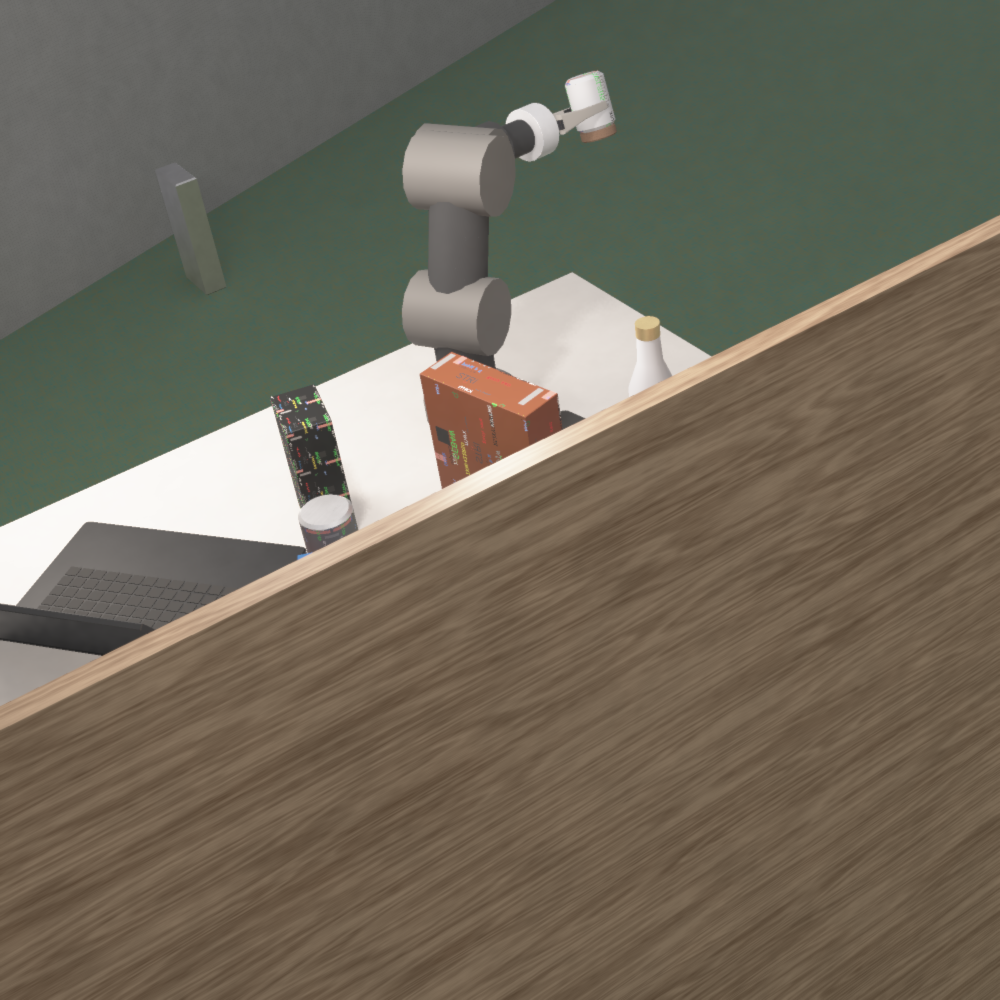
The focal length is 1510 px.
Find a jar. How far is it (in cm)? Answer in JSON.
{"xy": [588, 96], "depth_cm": 227.6}
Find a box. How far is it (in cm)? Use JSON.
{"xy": [309, 444], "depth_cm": 185.1}
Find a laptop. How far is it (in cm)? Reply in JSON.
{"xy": [132, 585], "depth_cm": 189.8}
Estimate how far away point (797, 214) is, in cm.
431.9
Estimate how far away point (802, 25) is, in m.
5.429
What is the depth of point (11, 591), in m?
1.943
